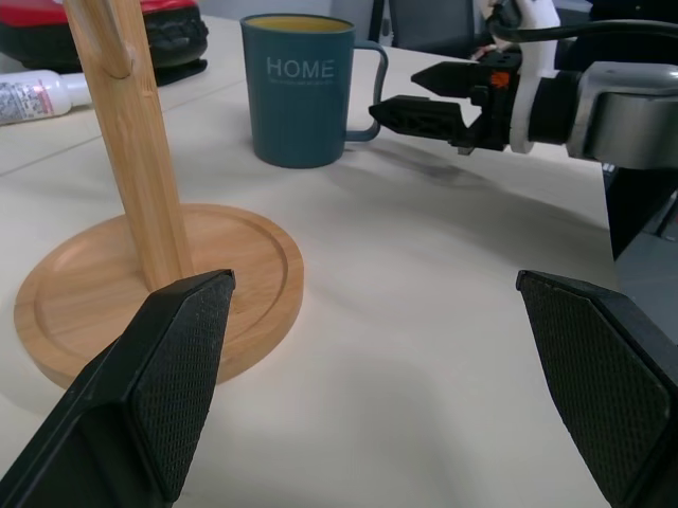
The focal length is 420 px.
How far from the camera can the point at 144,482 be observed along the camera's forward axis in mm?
63

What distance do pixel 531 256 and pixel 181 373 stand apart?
0.231 metres

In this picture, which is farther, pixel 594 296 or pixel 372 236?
pixel 372 236

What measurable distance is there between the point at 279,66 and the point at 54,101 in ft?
0.717

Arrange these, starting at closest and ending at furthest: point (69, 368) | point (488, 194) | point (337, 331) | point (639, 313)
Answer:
point (639, 313) → point (69, 368) → point (337, 331) → point (488, 194)

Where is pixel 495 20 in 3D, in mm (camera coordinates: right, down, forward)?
(90, -136, 239)

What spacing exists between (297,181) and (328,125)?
0.046m

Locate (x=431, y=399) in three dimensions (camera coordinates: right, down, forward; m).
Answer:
(0.037, 0.058, 0.167)

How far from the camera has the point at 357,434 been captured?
0.504 feet

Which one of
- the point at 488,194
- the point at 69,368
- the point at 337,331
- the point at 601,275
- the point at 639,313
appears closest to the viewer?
the point at 639,313

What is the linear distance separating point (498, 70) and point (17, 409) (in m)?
0.303

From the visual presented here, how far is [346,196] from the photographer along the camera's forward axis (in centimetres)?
29.5

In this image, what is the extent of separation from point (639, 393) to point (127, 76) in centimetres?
15.8

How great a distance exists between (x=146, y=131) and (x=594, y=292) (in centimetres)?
14.7

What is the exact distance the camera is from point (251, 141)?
0.356 metres

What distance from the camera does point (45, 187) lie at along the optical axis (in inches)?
10.73

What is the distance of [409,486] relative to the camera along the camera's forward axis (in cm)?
13.9

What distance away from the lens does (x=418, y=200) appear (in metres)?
0.296

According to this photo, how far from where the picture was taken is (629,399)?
6.4cm

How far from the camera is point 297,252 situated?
0.219 metres

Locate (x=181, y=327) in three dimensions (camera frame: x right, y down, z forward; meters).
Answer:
(-0.027, 0.013, 0.072)

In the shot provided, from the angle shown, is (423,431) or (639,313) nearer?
(639,313)

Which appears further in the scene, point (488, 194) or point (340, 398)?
point (488, 194)
